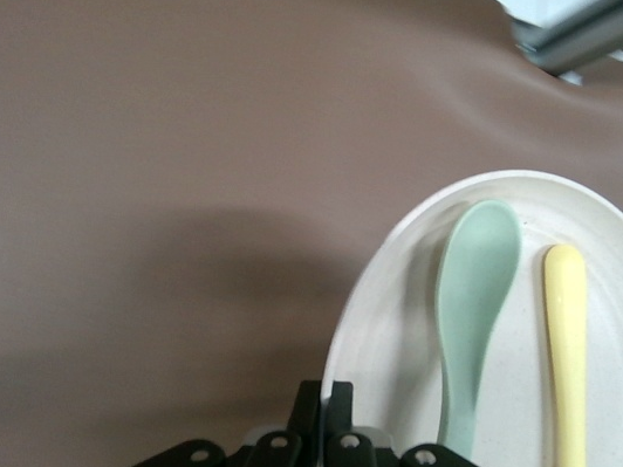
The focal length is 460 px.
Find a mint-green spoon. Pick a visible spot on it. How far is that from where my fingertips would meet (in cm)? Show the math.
Where the fingertips would meet: pixel (325, 425), depth ≈ 16.4 cm
Mint-green spoon: pixel (481, 252), depth ≈ 20.0 cm
Ahead = object depth - fingertip depth = 20.0 - 16.4 = 3.6 cm
Right of the fingertips ≈ 6.7 cm
Down from the fingertips ≈ -6.3 cm
Straight-line distance = √(ahead² + right² + down²) = √(3.6² + 6.7² + (-6.3)²) = 9.9 cm
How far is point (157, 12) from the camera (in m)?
0.295
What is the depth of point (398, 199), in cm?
36.5
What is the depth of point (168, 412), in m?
0.291
